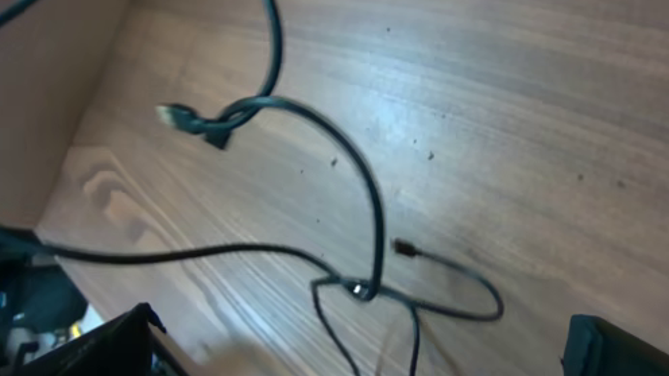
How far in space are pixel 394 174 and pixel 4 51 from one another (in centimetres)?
73.8

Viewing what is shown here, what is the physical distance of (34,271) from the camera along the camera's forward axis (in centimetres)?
216.0

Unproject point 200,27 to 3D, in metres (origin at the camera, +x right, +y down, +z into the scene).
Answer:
(-0.225, -0.271, 0.744)

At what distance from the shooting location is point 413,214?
47.1 cm

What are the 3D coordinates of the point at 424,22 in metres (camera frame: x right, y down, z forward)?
(0.106, -0.195, 0.502)

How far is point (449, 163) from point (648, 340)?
0.231 meters

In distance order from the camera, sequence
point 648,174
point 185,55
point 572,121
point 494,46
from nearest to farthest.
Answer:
point 648,174 → point 572,121 → point 494,46 → point 185,55

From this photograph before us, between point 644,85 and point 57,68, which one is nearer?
point 644,85

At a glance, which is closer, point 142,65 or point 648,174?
point 648,174

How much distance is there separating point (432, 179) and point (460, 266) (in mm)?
95

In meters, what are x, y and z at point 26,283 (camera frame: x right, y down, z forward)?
(-1.425, 0.443, 2.130)

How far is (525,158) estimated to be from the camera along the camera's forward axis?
0.413 m

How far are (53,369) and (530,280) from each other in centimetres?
39.7

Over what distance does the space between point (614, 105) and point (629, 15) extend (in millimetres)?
87

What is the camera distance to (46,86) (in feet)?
2.795

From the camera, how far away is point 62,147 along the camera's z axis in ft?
3.010

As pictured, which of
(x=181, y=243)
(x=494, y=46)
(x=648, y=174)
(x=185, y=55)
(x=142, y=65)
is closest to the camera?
(x=648, y=174)

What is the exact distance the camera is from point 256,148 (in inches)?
24.41

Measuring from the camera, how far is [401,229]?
1.560 feet

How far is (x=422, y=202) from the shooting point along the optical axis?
1.531ft

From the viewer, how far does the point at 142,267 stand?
0.723 metres

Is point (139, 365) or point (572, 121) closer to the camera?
point (139, 365)

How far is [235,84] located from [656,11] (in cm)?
53.2
